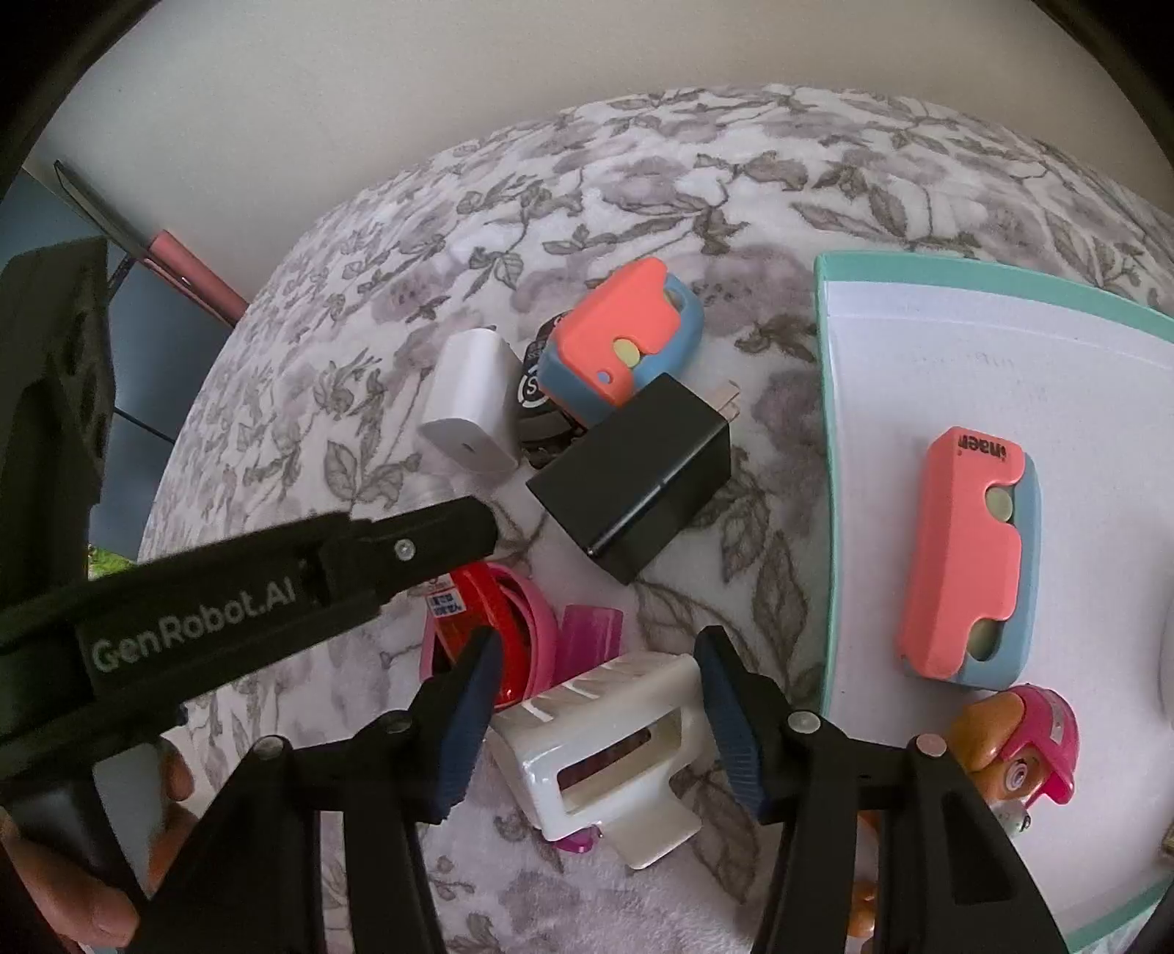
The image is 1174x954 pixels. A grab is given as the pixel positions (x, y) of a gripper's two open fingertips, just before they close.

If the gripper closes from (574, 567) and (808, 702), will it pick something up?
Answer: No

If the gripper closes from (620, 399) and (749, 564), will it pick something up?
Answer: No

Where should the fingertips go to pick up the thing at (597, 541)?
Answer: [[561, 543], [754, 450]]

